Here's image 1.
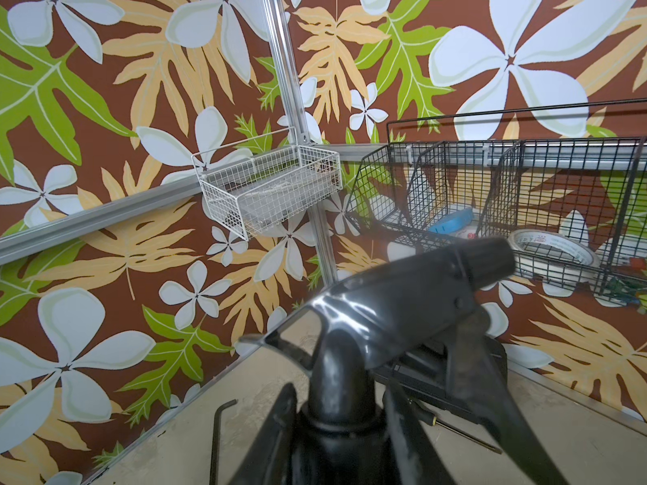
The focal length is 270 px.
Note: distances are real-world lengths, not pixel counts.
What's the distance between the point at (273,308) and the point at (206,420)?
about 0.290 meters
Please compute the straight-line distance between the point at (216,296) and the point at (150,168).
about 0.295 meters
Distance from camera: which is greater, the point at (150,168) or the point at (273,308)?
the point at (273,308)
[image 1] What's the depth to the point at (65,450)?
about 0.530 meters
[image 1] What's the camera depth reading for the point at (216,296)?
about 0.667 meters
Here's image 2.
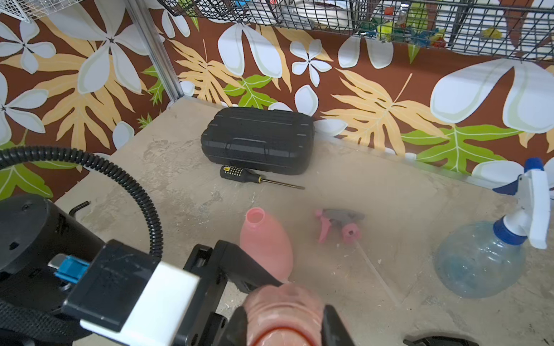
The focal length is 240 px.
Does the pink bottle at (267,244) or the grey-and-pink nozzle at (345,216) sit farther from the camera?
the grey-and-pink nozzle
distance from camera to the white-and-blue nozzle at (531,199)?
about 0.248 meters
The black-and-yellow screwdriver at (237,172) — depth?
about 0.531 meters
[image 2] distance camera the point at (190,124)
about 0.703 meters
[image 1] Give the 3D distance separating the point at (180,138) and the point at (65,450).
about 0.585 meters
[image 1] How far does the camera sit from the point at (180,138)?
about 0.548 meters
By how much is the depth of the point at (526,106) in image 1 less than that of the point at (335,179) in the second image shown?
0.164 meters
